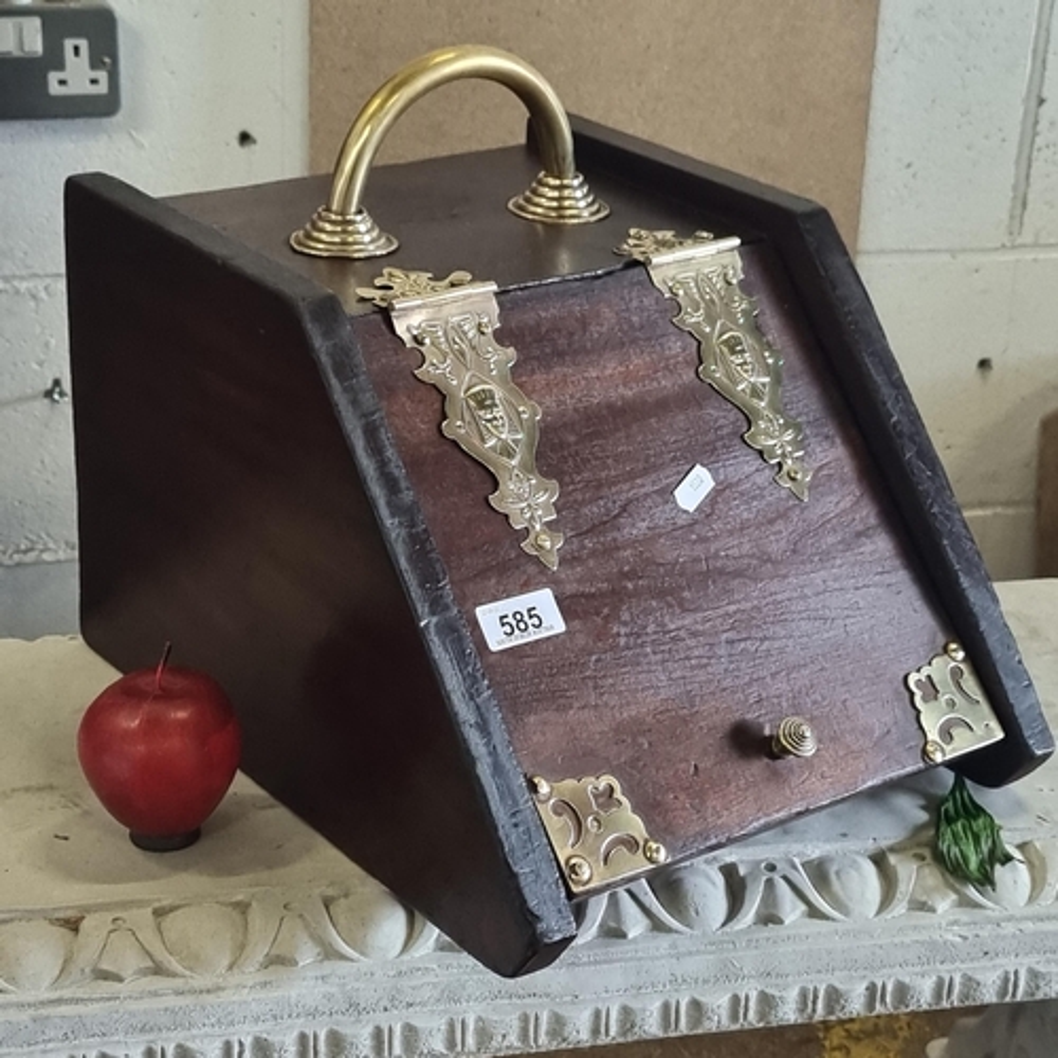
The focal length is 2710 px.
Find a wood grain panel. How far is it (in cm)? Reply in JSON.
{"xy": [676, 572], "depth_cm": 122.2}
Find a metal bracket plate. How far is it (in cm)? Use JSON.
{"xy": [477, 390], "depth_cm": 120.1}
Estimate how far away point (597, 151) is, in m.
1.392
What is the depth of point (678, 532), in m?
1.230
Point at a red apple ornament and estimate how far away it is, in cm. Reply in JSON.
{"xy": [159, 752], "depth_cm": 118.5}
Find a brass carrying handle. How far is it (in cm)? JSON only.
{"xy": [388, 108], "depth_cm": 123.9}
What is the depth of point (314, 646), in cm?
120.4
